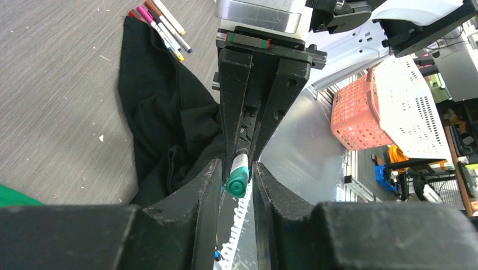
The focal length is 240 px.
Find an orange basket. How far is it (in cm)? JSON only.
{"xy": [355, 129], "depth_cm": 80.3}
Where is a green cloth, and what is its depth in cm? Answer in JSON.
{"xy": [12, 198], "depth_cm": 29.9}
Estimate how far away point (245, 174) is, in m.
0.14
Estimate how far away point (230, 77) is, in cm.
16.9
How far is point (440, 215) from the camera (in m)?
0.03
